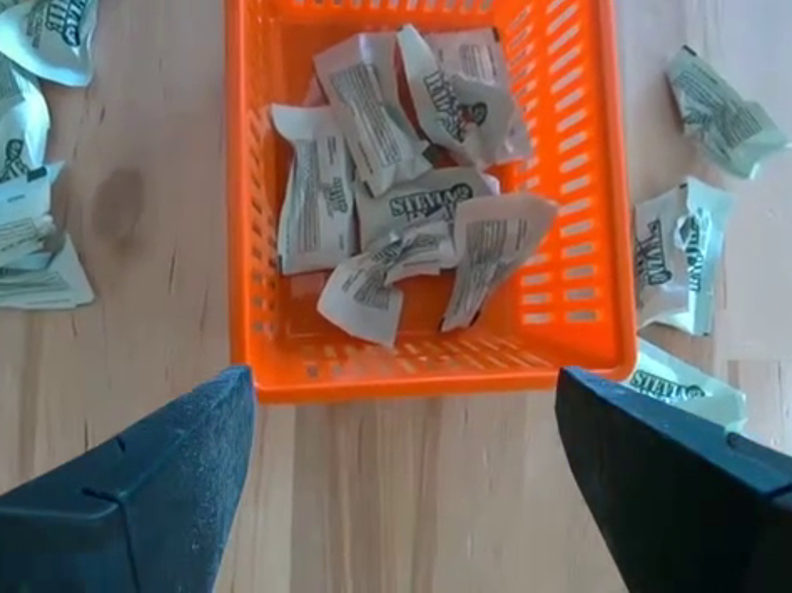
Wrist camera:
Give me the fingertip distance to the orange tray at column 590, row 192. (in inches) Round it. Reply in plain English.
Estimated at 4 inches.
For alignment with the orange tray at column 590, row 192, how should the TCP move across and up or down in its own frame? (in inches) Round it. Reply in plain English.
Go 2 inches to the right and 1 inch up.
